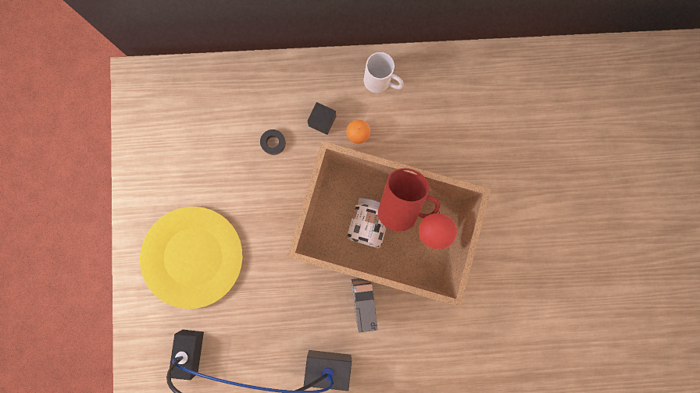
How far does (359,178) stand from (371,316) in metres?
0.357

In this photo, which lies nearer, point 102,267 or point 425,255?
point 425,255

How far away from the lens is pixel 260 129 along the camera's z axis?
1115 mm

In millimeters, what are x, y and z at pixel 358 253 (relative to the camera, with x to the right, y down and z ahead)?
(22, 141, 1086)

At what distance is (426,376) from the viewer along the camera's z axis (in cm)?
106.3

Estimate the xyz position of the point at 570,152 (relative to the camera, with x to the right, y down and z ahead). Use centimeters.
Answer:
(57.2, -11.4, 113.0)

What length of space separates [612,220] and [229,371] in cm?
103.0

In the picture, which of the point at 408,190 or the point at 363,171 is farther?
the point at 363,171

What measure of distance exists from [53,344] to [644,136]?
2.256 m

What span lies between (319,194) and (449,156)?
347 mm

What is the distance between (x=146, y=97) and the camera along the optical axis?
1.116 meters

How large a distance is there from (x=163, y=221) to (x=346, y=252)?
45.6 centimetres

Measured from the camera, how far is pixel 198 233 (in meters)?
1.080

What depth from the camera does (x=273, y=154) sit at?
1.104 meters

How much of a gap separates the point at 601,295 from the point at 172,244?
3.536 feet

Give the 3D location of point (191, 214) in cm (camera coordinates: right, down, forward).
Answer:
(-39.2, 4.3, 107.5)

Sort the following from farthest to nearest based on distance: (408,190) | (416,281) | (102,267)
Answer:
(102,267) > (416,281) > (408,190)

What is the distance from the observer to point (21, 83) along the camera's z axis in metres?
1.925

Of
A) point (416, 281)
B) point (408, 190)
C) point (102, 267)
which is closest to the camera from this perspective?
point (408, 190)

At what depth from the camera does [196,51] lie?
1.237 meters

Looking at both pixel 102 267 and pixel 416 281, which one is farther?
pixel 102 267

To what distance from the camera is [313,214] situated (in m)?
1.093

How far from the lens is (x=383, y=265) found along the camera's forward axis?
1.085 m
